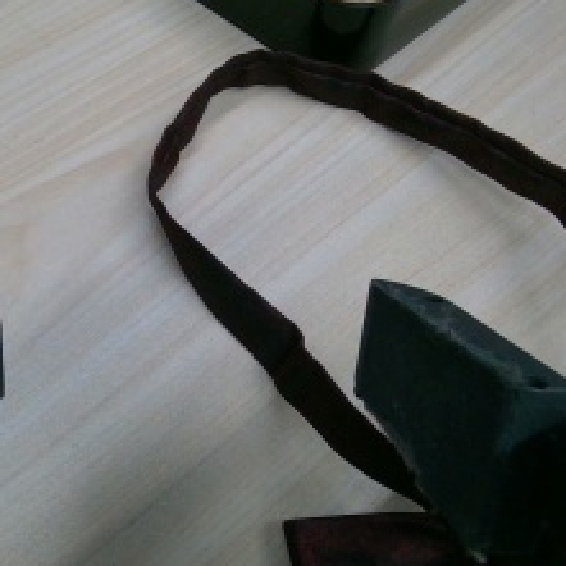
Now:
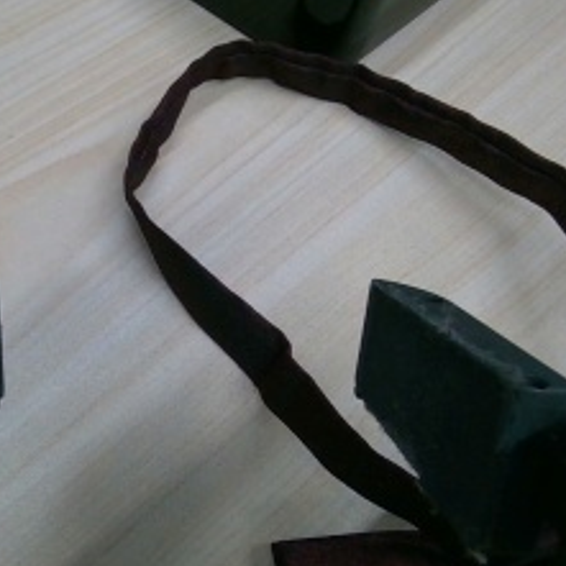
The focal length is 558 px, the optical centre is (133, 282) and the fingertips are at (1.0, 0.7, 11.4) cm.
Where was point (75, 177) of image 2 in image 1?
[101, 178]
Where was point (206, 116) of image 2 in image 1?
[226, 121]
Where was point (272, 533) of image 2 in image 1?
[285, 512]
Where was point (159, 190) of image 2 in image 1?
[181, 190]
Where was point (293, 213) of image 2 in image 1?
[308, 214]
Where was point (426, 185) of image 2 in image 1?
[437, 189]
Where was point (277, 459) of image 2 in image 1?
[291, 443]
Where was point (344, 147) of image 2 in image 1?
[358, 151]
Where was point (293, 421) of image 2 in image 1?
[305, 408]
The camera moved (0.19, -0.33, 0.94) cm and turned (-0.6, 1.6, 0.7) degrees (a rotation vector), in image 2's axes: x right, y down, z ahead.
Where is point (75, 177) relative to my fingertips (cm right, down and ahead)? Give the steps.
Match in image 1: (101, 178)
Lens distortion: small
With the camera's turn undone = (101, 178) rotated by (0.6, -1.6, -0.7) degrees = (84, 172)
Disparity in x = 84 - 75 = 9 px, too small to triangulate
Estimated depth ~ 17.3 cm
Right of the camera = (x - centre x) * depth / focal length = (75 - 133) * 17.3 / 558 = -1.8 cm
Down from the camera = (y - centre y) * depth / focal length = (177 - 282) * 17.3 / 558 = -3.3 cm
Offset = (right, down, depth) - fingertips = (-1.8, -3.3, 17.3) - (1.0, 0.7, 11.4) = (-2.8, -4.0, 5.9) cm
Is that point where the fingertips would close? no
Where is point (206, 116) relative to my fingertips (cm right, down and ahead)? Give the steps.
Match in image 1: (226, 121)
Lens distortion: small
With the camera's turn undone = (226, 121) rotated by (0.6, -1.6, -0.7) degrees = (208, 114)
Disparity in x = 208 - 206 = 2 px, too small to triangulate
Estimated depth ~ 18.2 cm
Right of the camera = (x - centre x) * depth / focal length = (206 - 133) * 18.2 / 558 = 2.4 cm
Down from the camera = (y - centre y) * depth / focal length = (116 - 282) * 18.2 / 558 = -5.4 cm
Offset = (right, down, depth) - fingertips = (2.4, -5.4, 18.2) - (1.0, 0.7, 11.4) = (1.4, -6.1, 6.8) cm
Is that point where the fingertips would close? no
